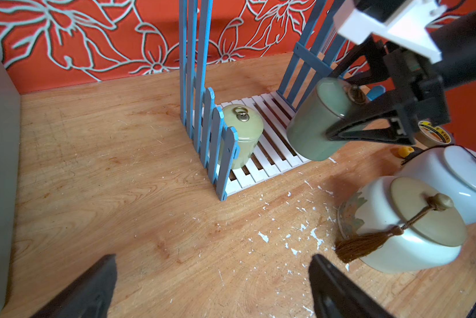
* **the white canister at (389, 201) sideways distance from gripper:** 26.5cm right
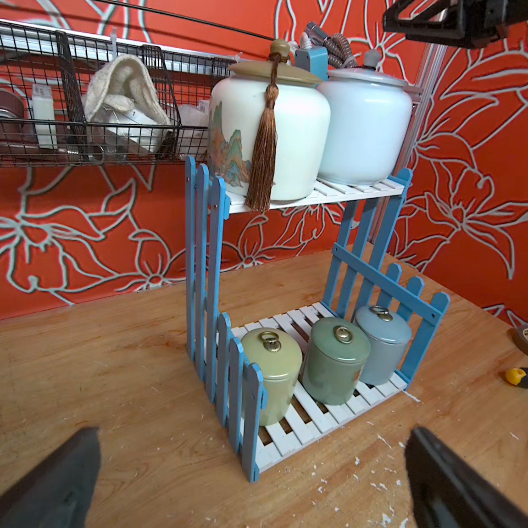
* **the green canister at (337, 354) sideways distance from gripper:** 11.3cm right
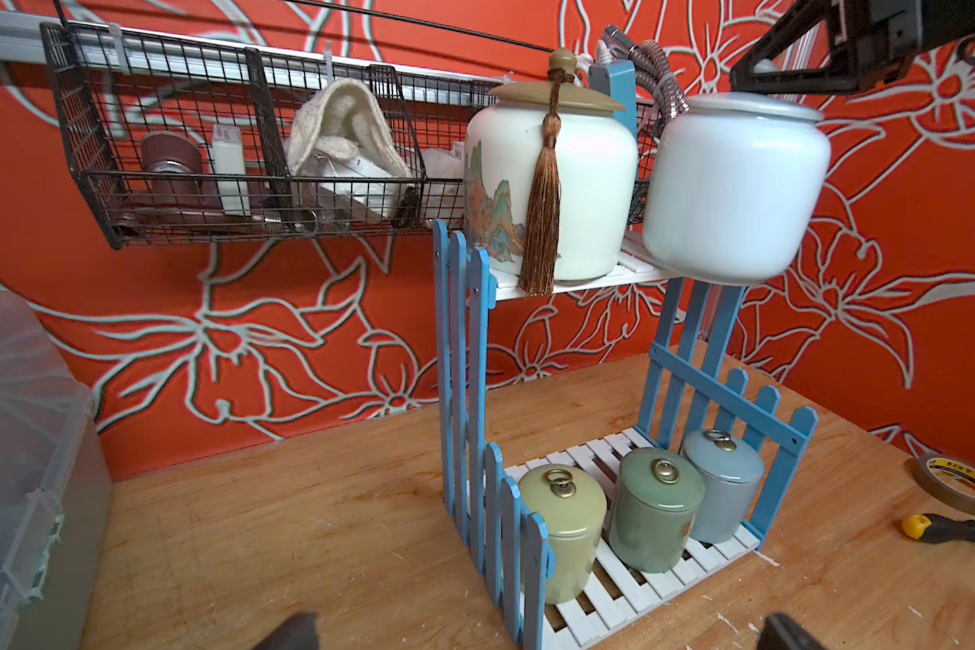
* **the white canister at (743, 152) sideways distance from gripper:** 13.5cm right
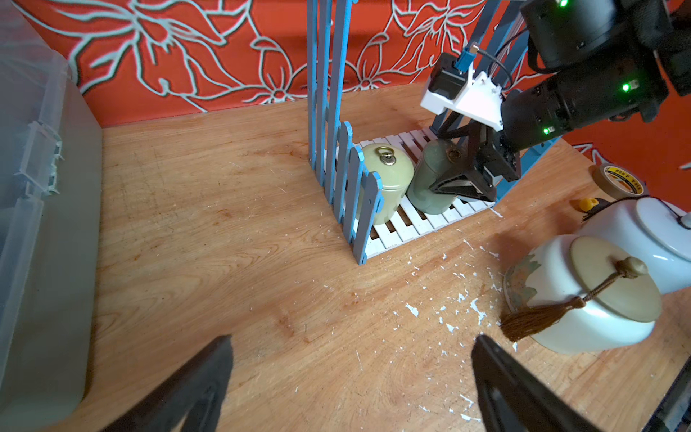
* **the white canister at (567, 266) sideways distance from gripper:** 25.9cm right
